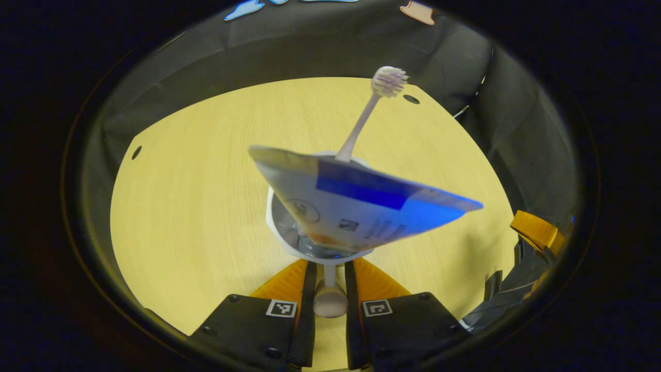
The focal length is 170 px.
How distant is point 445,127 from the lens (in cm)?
35.0

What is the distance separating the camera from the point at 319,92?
35.6 cm

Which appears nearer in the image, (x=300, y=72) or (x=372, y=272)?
(x=372, y=272)

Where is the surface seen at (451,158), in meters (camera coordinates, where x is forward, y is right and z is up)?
(0.293, 0.272, 0.078)

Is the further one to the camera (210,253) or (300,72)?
(300,72)

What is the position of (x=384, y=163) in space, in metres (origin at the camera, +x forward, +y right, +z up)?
(0.264, 0.092, 0.049)

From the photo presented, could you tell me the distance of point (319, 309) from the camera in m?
0.08

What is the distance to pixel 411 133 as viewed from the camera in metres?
0.31

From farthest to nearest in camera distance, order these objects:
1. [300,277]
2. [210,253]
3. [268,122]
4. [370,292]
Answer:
[268,122] → [210,253] → [300,277] → [370,292]

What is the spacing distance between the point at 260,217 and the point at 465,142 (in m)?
0.54

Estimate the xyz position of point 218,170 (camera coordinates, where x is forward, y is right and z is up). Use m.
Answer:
(0.229, -0.186, 0.035)

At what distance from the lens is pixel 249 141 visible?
261 mm

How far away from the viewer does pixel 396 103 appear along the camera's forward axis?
1.204 feet

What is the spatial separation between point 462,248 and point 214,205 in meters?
0.41

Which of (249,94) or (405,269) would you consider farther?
(249,94)

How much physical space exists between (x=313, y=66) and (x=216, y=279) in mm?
609

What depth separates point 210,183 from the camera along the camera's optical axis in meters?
0.22

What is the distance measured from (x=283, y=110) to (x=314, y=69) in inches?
9.41

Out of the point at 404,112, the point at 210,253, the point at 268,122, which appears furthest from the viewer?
the point at 404,112

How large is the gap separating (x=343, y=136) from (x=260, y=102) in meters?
0.24

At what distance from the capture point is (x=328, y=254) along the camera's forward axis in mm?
111

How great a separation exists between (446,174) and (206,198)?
43.2cm

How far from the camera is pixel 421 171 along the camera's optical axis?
265 mm
